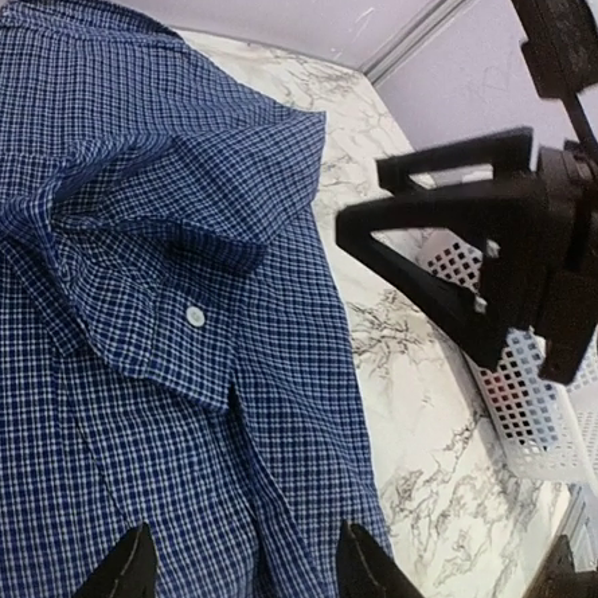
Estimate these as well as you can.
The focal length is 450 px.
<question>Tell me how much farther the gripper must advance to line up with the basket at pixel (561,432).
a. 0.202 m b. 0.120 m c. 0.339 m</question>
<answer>a. 0.202 m</answer>
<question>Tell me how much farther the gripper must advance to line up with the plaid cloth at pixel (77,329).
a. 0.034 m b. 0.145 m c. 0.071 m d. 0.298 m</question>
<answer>b. 0.145 m</answer>
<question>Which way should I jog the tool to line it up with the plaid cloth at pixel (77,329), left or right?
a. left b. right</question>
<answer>a. left</answer>
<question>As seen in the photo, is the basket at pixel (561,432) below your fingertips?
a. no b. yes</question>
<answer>a. no</answer>
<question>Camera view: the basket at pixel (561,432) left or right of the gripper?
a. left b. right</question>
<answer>b. right</answer>
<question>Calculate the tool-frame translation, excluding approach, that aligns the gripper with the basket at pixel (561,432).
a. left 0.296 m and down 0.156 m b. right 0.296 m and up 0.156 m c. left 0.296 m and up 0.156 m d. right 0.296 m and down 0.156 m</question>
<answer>d. right 0.296 m and down 0.156 m</answer>
